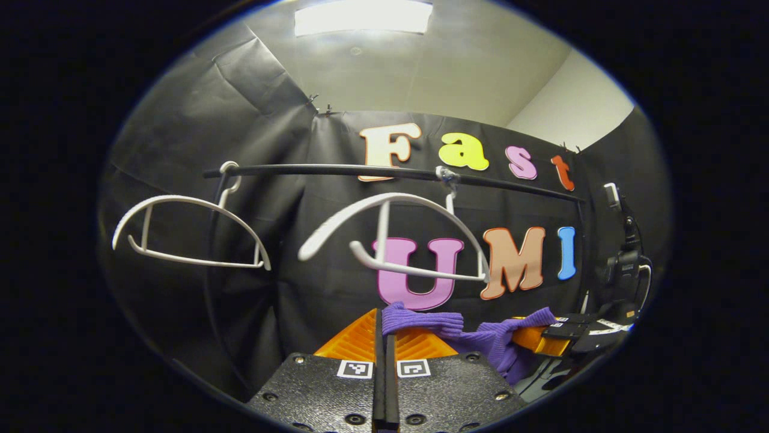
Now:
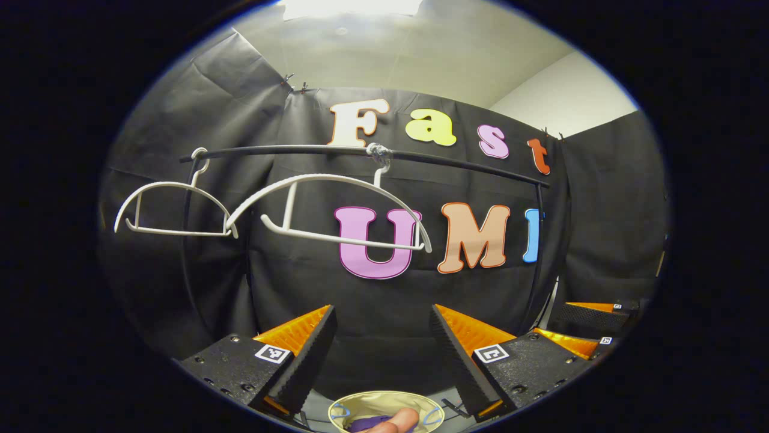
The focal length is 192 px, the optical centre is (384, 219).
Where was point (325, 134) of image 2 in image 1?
[357, 160]
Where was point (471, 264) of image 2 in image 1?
[511, 288]
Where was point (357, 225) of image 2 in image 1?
[399, 256]
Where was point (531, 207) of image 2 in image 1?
[563, 225]
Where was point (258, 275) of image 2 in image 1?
[287, 308]
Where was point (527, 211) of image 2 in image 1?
[560, 230]
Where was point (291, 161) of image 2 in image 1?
[323, 189]
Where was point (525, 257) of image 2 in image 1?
[560, 276]
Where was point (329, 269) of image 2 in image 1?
[367, 302]
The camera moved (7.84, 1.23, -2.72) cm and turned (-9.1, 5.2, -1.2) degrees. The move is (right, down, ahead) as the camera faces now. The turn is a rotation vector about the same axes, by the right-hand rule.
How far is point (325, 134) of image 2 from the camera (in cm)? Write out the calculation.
Match in image 1: (357, 160)
Lens distortion: too large to triangulate
Depth by eye ~ 68.9 cm
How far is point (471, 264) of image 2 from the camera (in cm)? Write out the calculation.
Match in image 1: (511, 288)
Lens distortion: too large to triangulate
Depth by eye ~ 62.2 cm
